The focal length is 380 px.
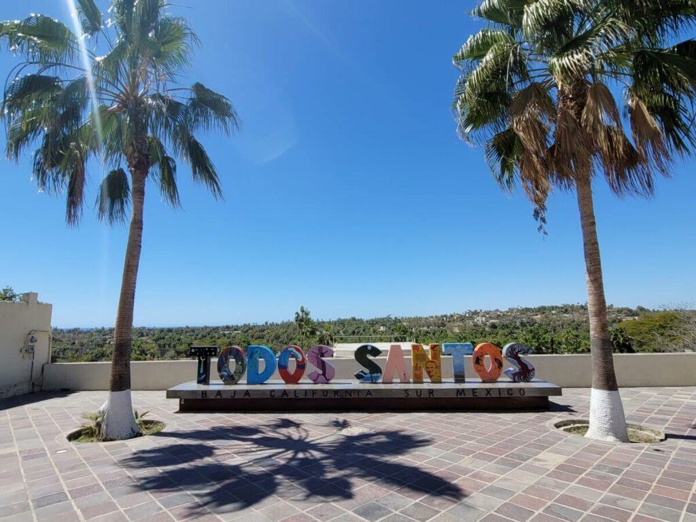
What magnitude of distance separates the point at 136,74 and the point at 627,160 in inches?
359

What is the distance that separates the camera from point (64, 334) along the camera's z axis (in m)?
43.9

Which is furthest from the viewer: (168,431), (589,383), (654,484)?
(589,383)

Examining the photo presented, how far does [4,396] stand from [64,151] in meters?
8.07

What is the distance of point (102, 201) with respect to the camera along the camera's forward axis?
887 cm

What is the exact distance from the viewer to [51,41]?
673 cm

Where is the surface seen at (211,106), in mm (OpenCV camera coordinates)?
(-2902, -3293, 8172)

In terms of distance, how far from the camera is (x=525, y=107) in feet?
21.8

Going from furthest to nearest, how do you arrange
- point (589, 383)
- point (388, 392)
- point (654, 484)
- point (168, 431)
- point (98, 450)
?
point (589, 383) → point (388, 392) → point (168, 431) → point (98, 450) → point (654, 484)

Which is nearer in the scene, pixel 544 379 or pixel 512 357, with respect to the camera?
pixel 512 357

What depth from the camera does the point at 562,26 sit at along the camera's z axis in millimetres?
6266

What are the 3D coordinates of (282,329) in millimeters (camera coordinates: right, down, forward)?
(-9716, 10119, 56844)

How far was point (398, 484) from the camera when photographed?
4.65 m

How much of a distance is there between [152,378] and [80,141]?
296 inches

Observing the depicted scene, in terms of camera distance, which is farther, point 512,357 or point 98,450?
point 512,357

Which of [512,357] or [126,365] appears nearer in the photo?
[126,365]

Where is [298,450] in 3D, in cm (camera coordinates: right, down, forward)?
(-78, 297, 602)

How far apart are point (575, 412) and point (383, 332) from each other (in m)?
33.1

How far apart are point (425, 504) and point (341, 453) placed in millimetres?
1980

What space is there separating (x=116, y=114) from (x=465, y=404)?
32.4 feet

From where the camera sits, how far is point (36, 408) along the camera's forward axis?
9539 mm

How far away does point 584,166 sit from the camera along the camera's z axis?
6719mm

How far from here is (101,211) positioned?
8867 mm
